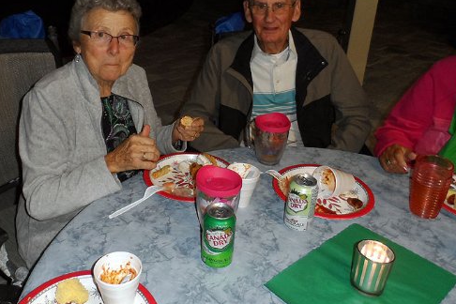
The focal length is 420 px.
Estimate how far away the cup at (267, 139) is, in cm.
125.4
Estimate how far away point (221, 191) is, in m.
0.89
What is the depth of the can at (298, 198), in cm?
96.8
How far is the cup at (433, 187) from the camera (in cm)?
103.7
